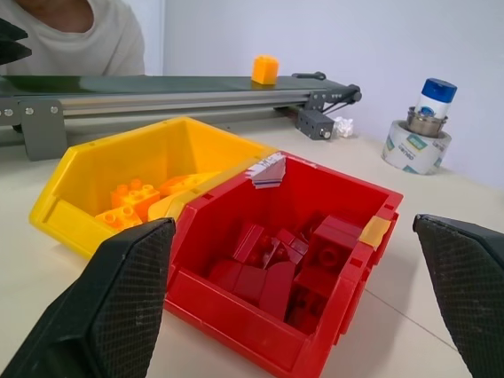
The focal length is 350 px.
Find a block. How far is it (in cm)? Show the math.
Pixel: (264, 72)
Edges: (254, 68), (277, 72)
Size in the image = √((277 - 254)² + (72 - 68)²) = 23 px
Actual size ≈ 4.1 cm
Distance from the camera = focal length · actual size / size in the image = 350 · 4.1 / 23 = 62.4 cm
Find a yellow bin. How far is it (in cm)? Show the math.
Pixel: (154, 153)
Edges: (32, 223), (232, 134)
Size in the image = √((232 - 32)² + (223 - 134)²) = 219 px
Actual size ≈ 18.7 cm
Distance from the camera = focal length · actual size / size in the image = 350 · 18.7 / 219 = 29.9 cm
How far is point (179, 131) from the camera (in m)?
0.353
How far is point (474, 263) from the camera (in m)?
0.076
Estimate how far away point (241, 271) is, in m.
0.240
